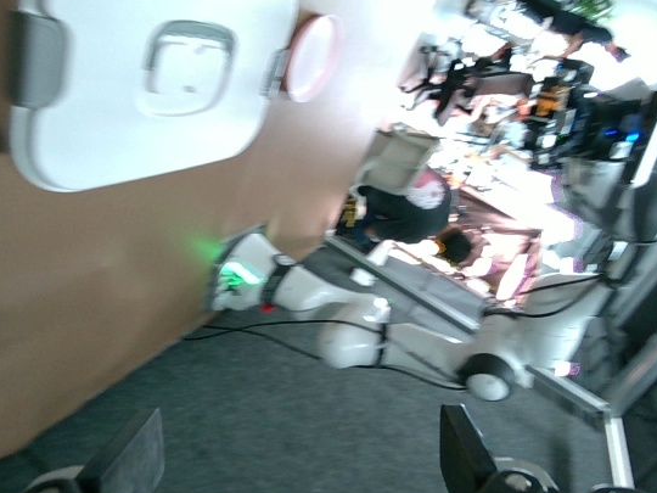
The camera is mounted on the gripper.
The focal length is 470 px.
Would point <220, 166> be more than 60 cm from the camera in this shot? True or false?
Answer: True.
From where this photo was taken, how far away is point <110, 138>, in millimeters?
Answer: 424
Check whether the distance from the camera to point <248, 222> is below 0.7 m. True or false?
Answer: False.
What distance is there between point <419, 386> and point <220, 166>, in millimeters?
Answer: 914
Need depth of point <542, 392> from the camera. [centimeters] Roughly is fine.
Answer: 159
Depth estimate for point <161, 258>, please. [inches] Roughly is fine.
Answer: 35
